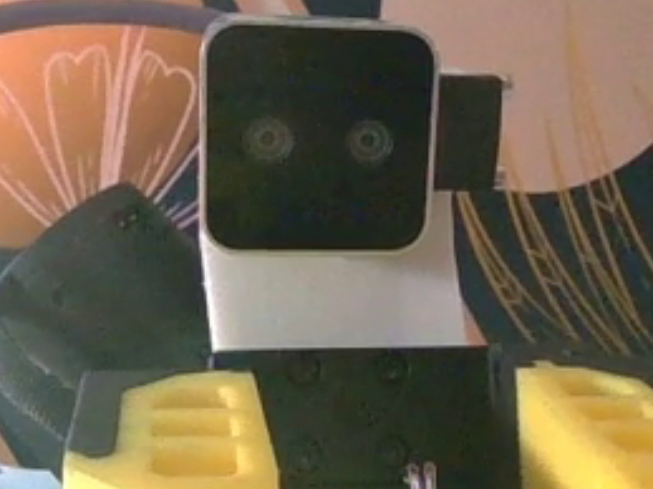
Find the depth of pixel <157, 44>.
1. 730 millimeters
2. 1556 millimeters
1
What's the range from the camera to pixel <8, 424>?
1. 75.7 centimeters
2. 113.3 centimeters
1
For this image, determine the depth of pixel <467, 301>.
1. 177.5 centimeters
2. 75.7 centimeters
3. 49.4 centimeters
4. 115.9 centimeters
2
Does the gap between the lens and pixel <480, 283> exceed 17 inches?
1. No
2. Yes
2
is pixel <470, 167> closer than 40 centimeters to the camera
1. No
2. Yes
2
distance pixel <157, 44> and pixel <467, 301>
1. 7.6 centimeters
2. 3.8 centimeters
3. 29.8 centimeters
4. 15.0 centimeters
3
